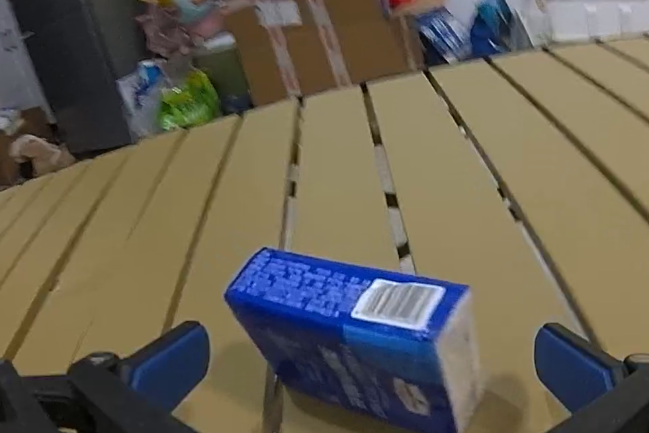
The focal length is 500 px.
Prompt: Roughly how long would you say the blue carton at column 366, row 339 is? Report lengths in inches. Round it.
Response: Approx. 3 inches.

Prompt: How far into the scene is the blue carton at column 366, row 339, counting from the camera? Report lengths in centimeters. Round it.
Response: Approx. 13 centimeters.

